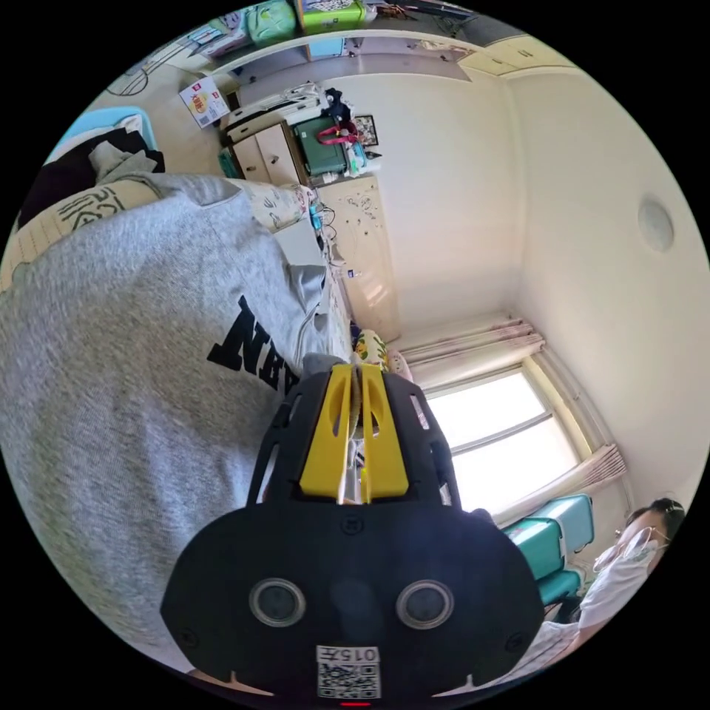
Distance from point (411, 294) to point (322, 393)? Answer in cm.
275.9 centimetres
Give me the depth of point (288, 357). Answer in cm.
41.6 centimetres
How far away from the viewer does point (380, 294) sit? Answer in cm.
250.2 centimetres
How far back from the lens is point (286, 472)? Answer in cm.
6.4 centimetres
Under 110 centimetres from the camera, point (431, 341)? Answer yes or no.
No
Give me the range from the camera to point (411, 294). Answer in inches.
102.5 inches
